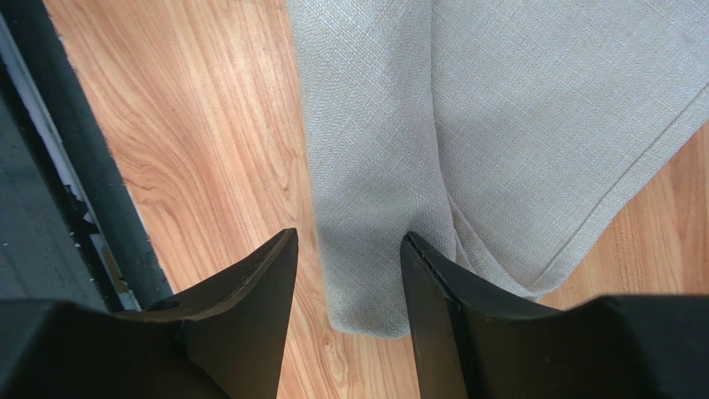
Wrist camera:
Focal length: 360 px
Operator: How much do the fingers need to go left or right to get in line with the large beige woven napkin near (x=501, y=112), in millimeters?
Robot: Right 69 millimeters.
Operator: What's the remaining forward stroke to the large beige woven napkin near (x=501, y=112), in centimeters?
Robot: 5.2 centimeters.
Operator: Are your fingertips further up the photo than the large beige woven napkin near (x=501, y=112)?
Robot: No.
